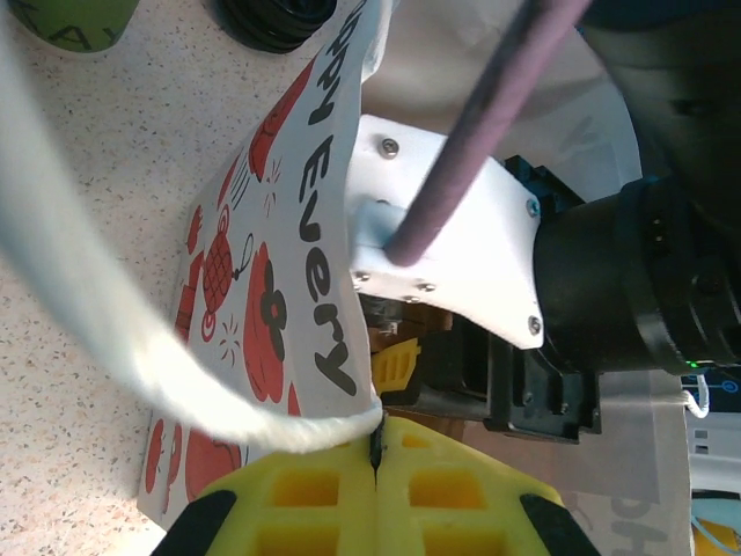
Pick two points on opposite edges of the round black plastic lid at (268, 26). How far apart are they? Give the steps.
Real span ~ 8.2 cm
Edge pixels: (225, 26), (321, 26)
Apparent span = 321 - 225 = 96 px
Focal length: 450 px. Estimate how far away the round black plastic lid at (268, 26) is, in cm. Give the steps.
Distance = focal length * real span / apparent span = 450 * 8.2 / 96 = 38.4 cm
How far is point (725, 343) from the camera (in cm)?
11.0
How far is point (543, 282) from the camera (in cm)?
13.7
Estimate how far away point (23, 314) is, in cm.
26.7
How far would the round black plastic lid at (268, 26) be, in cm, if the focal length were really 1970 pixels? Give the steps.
Distance = focal length * real span / apparent span = 1970 * 8.2 / 96 = 168.3 cm
